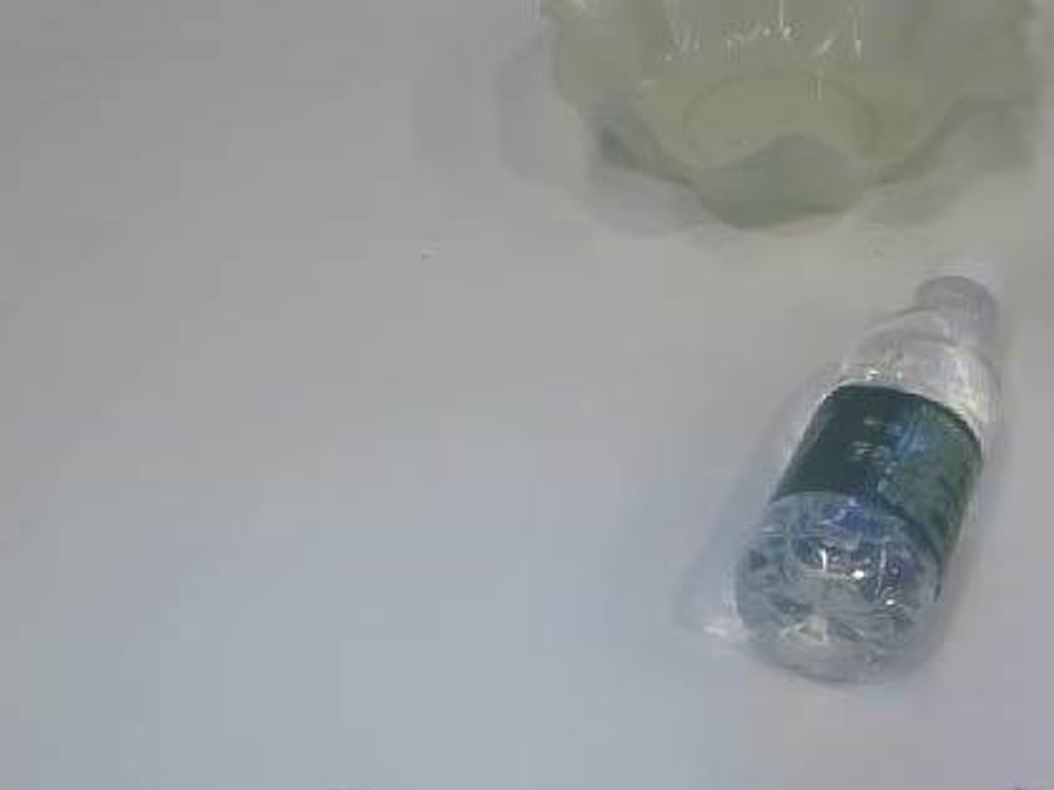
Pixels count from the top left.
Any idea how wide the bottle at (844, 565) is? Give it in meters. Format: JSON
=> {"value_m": 0.06}
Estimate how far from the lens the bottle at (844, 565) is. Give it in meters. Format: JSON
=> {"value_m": 0.36}
